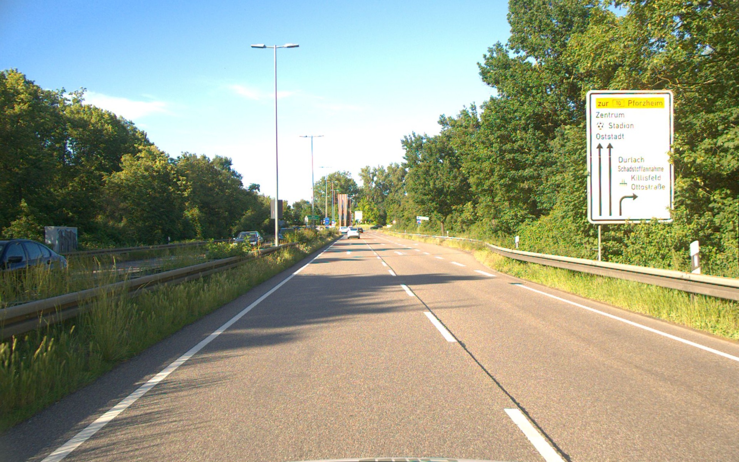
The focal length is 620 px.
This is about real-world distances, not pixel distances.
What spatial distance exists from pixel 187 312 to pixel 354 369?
182 inches

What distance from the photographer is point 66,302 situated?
747 cm

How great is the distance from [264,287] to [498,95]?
82.0ft

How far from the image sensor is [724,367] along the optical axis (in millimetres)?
6886

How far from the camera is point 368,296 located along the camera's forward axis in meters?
13.9

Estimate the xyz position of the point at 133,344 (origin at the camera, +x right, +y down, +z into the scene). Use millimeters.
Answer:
(-2958, 1370, 7603)

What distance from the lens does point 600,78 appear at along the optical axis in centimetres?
1971

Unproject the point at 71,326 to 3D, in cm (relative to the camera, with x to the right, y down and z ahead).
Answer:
(-380, 118, 777)

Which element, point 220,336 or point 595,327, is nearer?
point 220,336

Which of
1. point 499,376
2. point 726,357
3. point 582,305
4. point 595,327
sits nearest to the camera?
point 499,376

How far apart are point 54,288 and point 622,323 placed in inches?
330

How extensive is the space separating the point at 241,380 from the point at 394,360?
1.87 m

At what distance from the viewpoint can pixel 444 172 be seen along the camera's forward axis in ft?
215

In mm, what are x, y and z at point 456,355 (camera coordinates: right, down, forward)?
(992, 1494, 7605)

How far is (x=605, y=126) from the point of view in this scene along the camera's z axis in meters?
15.8

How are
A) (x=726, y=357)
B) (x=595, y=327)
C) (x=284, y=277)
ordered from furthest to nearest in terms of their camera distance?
1. (x=284, y=277)
2. (x=595, y=327)
3. (x=726, y=357)

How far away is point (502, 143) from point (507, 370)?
30624 mm

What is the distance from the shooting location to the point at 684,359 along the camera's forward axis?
24.1 ft

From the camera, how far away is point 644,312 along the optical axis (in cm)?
1106

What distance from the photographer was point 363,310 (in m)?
11.6

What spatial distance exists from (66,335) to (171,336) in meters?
2.53

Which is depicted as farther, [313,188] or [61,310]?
[313,188]
